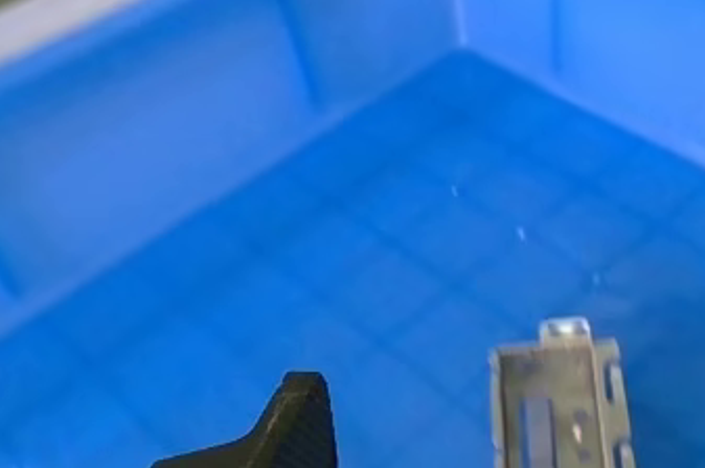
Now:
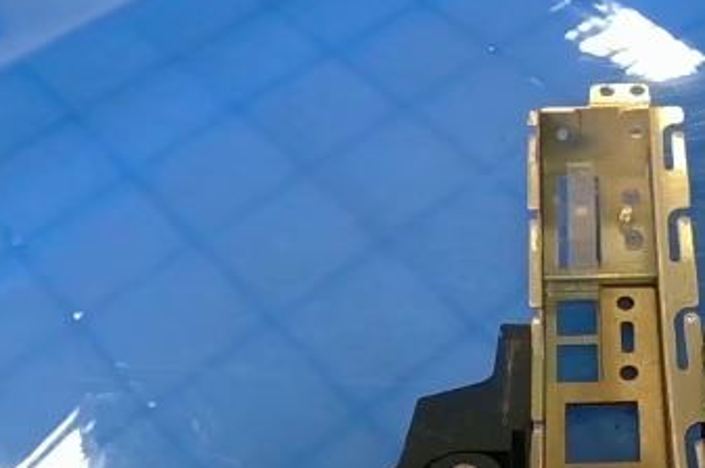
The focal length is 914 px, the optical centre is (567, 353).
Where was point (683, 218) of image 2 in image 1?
[624, 447]
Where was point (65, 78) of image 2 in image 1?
[79, 326]
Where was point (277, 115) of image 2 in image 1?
[269, 354]
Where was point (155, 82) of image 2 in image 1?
[159, 326]
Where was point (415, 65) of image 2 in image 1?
[387, 301]
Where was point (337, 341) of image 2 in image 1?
out of view
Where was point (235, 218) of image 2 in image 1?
hidden
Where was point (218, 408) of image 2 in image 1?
out of view
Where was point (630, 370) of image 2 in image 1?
out of view
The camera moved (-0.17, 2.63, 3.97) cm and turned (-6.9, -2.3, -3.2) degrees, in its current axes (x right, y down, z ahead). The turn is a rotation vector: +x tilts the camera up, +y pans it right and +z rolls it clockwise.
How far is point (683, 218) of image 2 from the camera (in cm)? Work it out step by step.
Same point in image 1: (624, 447)
Lens distortion: small
With the camera's turn undone = (624, 447) rotated by (6.9, 2.3, 3.2) degrees = (658, 341)
Shift in y = 341 - 218 = 123 px
Pixels from centre = 341 - 353 = -12 px
Depth = (focal length * move down - pixels from centre * move ahead) / shift = (914 * 2.63 - (-12) * 3.97) / 123 = (2403.82 - (-47.64)) / 123 = 2451.46 / 123 = 19.9 cm
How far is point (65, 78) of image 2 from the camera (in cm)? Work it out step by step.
Same point in image 1: (79, 326)
Lens distortion: small
With the camera's turn undone = (79, 326) rotated by (6.9, 2.3, 3.2) degrees = (125, 190)
Shift in y = 190 - 78 = 112 px
Pixels from centre = 190 - 353 = -163 px
Depth = (focal length * move down - pixels from centre * move ahead) / shift = (914 * 2.63 - (-163) * 3.97) / 112 = (2403.82 - (-647.11)) / 112 = 3050.93 / 112 = 27.2 cm
